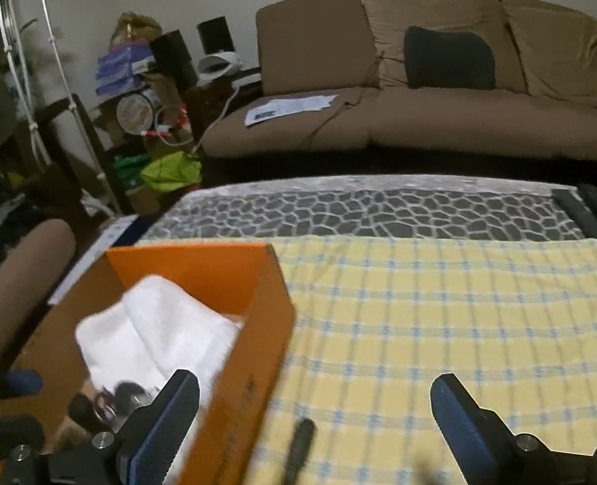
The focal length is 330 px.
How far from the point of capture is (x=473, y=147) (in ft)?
2.735

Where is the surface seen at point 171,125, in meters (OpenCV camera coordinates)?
(-0.580, -0.550, 1.354)

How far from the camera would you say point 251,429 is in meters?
0.215

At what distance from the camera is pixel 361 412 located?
0.229 m

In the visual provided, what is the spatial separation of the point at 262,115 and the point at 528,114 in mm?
896

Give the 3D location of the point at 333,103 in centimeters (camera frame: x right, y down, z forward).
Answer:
(11.5, -48.6, 105.3)

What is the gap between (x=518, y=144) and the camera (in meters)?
0.779

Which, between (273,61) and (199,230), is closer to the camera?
(199,230)

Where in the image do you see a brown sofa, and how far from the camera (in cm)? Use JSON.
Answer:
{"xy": [429, 92], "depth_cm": 105.0}

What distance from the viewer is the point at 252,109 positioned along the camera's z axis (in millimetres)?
1225

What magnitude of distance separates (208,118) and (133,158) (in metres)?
0.636

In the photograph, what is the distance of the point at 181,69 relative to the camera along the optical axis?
5.007 ft

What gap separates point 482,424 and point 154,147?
1499mm

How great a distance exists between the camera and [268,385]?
9.85 inches

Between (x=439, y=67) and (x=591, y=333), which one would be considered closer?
(x=591, y=333)

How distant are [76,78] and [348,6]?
1.465 m

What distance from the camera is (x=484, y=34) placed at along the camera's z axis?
3.258 feet

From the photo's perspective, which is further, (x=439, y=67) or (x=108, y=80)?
(x=108, y=80)

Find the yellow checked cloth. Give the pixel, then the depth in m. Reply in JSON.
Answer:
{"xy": [455, 314], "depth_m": 0.286}
